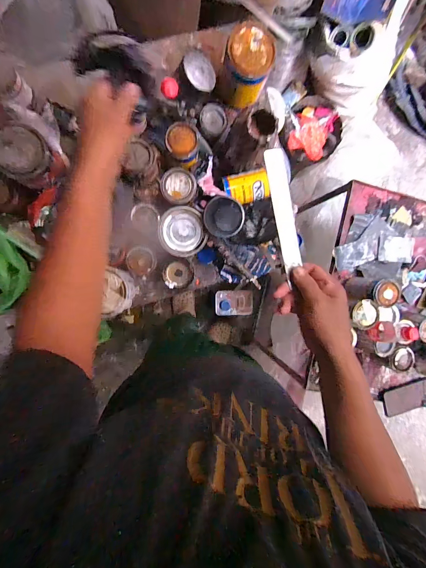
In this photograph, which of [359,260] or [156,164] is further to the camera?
[359,260]

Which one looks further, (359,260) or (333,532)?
(359,260)

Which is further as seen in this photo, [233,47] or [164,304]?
[164,304]

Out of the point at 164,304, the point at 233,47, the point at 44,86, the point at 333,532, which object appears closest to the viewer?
the point at 333,532

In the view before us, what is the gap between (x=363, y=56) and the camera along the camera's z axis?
103.3cm

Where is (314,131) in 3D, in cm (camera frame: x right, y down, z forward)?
(44.4, -66.6, 122.5)

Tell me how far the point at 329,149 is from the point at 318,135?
127 mm

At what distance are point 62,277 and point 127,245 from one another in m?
0.305

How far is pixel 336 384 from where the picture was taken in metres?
0.380

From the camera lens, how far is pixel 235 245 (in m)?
0.717

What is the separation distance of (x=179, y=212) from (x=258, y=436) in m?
0.436

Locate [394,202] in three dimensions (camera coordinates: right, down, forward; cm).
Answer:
(53.1, -24.0, 81.8)

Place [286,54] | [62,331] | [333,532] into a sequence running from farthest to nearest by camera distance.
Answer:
[286,54]
[62,331]
[333,532]

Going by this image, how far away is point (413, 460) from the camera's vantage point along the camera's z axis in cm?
172.2

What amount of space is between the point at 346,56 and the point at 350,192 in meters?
0.602

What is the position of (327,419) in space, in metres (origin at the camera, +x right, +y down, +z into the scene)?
(0.169, 0.199, 0.412)

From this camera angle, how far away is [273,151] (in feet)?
1.268

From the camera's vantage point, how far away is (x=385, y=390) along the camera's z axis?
0.836m

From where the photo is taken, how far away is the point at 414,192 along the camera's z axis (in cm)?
168.0

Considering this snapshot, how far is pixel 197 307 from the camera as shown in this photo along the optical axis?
1.422 meters

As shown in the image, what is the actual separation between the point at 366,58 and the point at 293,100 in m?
0.290

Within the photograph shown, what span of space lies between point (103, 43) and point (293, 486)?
52.1 centimetres

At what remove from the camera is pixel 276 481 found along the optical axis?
27.6 cm
